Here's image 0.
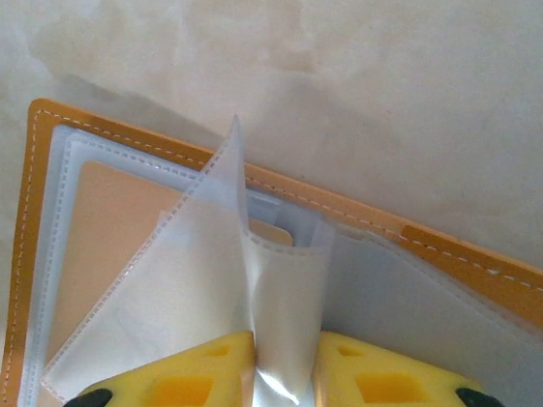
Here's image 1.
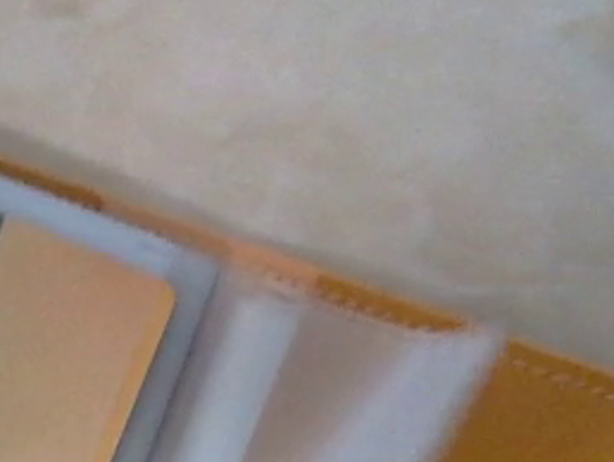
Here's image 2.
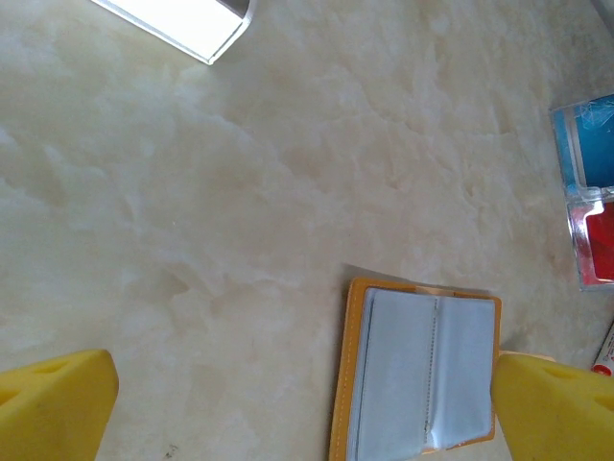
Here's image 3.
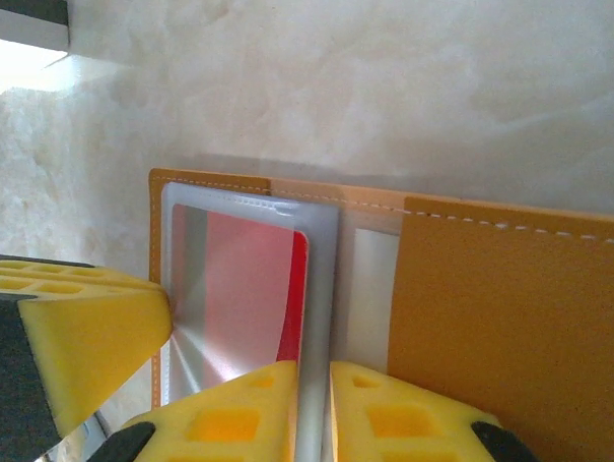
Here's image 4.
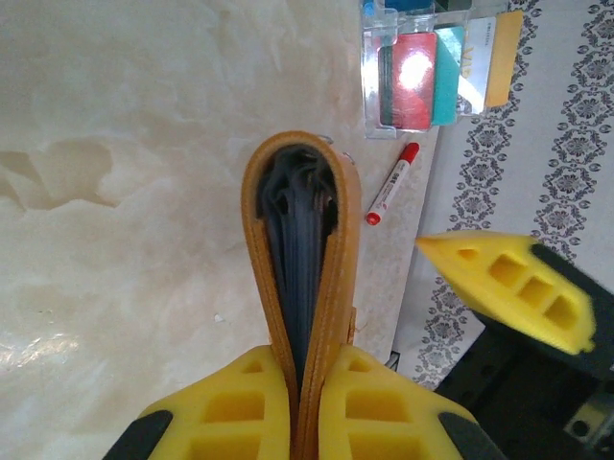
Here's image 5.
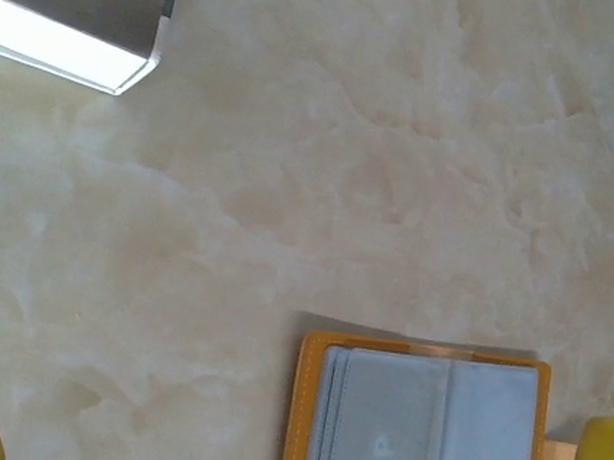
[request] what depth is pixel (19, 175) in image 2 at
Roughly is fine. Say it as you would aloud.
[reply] thirteen centimetres
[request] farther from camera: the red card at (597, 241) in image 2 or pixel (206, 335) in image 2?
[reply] the red card at (597, 241) in image 2
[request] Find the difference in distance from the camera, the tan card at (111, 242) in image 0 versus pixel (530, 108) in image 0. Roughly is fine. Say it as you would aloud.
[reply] three centimetres
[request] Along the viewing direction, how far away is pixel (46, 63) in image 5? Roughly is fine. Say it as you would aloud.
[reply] seventeen centimetres
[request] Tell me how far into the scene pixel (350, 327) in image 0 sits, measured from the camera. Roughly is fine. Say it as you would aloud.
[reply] nine centimetres
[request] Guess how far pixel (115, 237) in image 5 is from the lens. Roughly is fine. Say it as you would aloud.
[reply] nineteen centimetres
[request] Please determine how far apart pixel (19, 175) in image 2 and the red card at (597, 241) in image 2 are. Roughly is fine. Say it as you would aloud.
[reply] forty-eight centimetres
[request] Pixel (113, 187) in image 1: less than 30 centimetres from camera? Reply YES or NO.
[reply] YES
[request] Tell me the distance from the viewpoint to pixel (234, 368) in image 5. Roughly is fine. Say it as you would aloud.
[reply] twenty-one centimetres
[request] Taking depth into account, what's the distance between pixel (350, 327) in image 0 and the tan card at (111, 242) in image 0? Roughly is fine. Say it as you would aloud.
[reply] seven centimetres
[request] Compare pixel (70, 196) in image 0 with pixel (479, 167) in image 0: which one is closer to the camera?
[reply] pixel (479, 167) in image 0
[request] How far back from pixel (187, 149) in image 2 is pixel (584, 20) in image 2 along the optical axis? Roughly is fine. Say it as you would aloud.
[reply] twenty-nine centimetres
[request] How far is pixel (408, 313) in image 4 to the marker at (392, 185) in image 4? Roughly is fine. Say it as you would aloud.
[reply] thirty-seven centimetres
